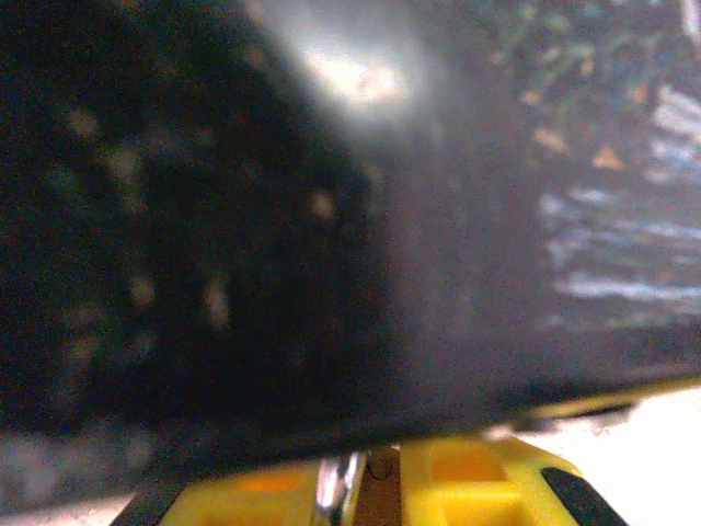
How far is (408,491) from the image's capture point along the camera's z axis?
60 mm

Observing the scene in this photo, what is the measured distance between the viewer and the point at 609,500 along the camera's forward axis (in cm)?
16.0

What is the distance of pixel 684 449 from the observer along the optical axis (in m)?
0.19

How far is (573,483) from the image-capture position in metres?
0.06

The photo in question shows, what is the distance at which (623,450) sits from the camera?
0.548ft

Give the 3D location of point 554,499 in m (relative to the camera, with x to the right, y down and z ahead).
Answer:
(0.026, 0.031, 0.055)

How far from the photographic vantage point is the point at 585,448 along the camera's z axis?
0.16 metres

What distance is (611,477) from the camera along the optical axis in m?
0.16

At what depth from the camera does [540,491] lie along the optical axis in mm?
57

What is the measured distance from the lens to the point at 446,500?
0.06 meters
